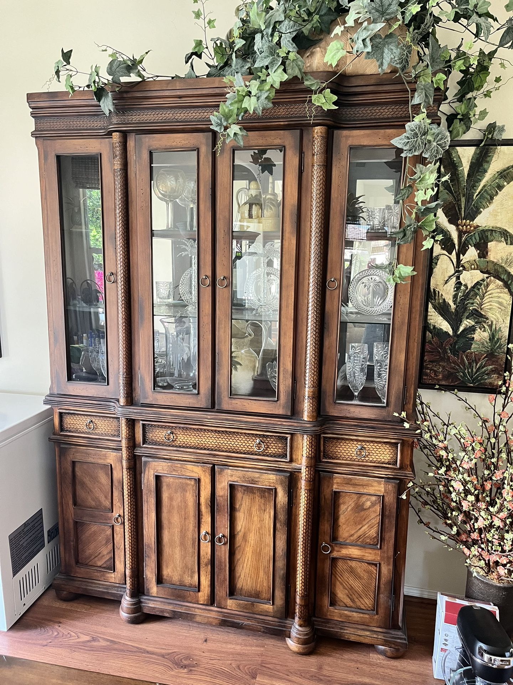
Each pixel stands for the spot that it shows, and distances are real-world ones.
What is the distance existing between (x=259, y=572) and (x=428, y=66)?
75.2 inches

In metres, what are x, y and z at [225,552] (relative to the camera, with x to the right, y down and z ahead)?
(-0.13, 0.86, 1.99)

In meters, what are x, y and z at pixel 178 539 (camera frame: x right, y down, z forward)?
(-0.32, 0.82, 2.03)

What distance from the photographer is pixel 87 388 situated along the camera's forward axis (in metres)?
2.05

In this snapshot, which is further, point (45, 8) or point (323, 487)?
point (45, 8)

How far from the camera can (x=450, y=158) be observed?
200 cm

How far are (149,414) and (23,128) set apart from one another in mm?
1541

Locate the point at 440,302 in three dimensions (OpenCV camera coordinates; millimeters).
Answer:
(795, -172, 2105)

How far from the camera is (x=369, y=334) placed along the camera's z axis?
1.80 m

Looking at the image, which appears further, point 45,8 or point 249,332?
point 45,8

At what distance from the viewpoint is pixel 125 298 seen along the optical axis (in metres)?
1.92

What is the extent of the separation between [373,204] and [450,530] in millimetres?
1533

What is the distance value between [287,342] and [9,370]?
1.63m

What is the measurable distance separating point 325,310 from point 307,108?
0.69m

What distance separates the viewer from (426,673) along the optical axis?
6.18ft

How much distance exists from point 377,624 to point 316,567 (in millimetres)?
324

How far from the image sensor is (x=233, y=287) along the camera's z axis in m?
1.84

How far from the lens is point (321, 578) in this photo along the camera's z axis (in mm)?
1943

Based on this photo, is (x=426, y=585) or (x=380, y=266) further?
(x=426, y=585)

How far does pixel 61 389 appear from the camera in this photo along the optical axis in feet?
6.84

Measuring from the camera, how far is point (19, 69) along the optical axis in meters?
2.31
